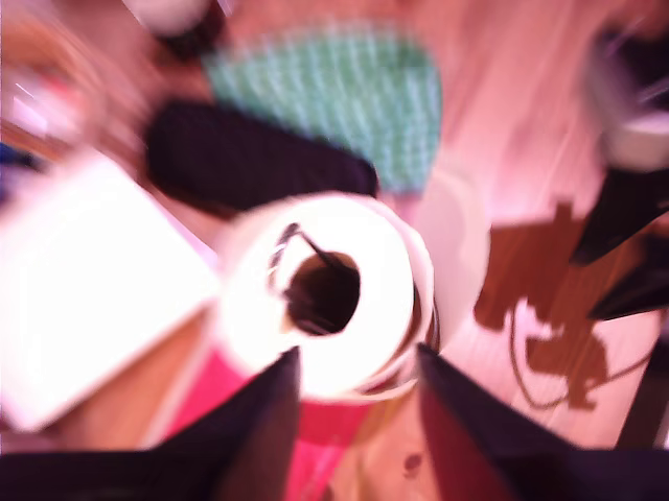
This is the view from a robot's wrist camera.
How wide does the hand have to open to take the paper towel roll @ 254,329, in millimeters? 100 mm.
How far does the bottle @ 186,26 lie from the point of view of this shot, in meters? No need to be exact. 0.46 m.
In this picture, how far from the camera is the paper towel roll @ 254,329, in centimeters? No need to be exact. 24 cm.
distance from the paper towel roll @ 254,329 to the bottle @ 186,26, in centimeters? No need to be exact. 35 cm.
